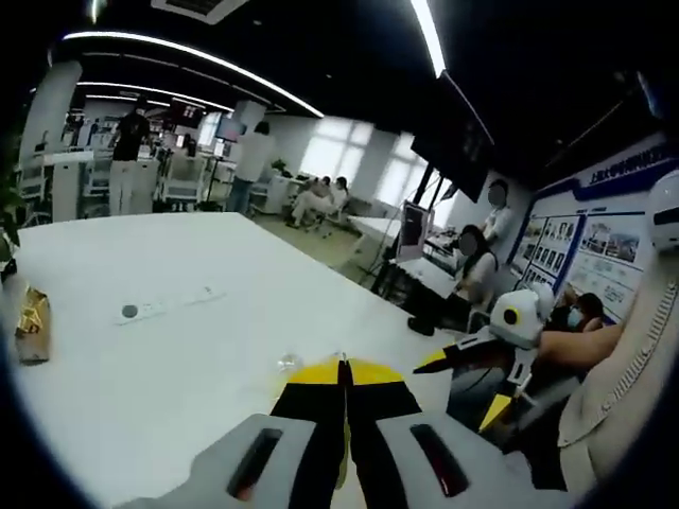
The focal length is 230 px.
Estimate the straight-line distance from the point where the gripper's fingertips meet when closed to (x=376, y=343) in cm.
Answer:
45.3

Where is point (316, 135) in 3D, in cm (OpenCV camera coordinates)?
(-70.8, -304.2, 514.1)

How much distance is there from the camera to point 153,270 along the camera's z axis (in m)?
0.424

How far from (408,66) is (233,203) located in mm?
3347

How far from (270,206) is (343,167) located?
80.16 inches

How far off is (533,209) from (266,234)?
440.6 cm

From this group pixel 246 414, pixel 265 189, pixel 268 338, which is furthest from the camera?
pixel 265 189

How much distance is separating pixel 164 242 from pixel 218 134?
10.162 feet

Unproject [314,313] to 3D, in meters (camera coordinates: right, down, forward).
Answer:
(-0.077, 0.152, 0.565)

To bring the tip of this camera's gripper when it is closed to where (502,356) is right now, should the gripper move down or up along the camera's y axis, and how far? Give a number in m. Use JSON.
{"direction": "down", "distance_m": 0.098}

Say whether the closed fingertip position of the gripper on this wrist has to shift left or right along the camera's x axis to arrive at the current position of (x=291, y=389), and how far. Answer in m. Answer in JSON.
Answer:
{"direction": "left", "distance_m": 0.018}

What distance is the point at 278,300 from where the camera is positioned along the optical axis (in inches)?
21.98

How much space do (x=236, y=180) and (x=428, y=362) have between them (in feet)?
11.271

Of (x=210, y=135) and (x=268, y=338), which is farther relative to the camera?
(x=210, y=135)

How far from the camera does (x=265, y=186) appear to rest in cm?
372.8

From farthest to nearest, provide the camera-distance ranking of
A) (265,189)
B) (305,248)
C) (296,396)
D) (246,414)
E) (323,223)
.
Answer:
(323,223) > (265,189) > (305,248) > (246,414) > (296,396)

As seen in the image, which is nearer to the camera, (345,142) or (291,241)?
(291,241)

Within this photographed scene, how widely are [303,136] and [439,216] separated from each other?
3.926m

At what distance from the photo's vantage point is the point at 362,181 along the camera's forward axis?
4.865 meters

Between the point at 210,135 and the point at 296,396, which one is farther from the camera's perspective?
the point at 210,135

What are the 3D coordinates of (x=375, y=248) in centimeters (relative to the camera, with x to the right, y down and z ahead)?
(36.7, -7.1, 268.8)

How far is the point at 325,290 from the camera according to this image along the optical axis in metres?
0.702

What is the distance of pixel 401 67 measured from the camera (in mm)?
2378

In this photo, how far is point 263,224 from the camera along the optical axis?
3574mm

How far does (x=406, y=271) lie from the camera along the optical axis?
819 mm

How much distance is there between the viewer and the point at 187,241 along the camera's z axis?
630 millimetres

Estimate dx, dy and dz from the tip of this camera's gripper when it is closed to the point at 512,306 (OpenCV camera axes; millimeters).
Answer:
(207, 13, 87)
